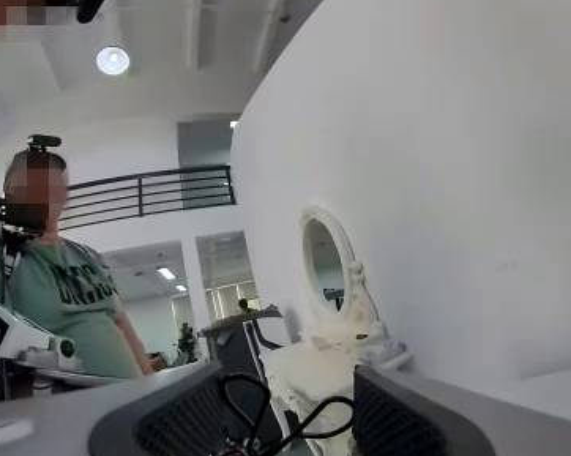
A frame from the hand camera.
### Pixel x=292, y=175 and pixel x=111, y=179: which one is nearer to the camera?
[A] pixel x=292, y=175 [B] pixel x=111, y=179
A

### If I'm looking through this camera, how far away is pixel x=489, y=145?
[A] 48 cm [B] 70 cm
A

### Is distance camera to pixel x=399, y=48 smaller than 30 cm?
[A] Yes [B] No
B

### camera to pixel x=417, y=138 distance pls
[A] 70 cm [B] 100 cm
A

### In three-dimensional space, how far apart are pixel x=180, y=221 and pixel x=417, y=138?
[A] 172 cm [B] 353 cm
B

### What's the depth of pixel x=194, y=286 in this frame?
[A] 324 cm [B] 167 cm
A

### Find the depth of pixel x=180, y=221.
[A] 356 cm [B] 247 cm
A

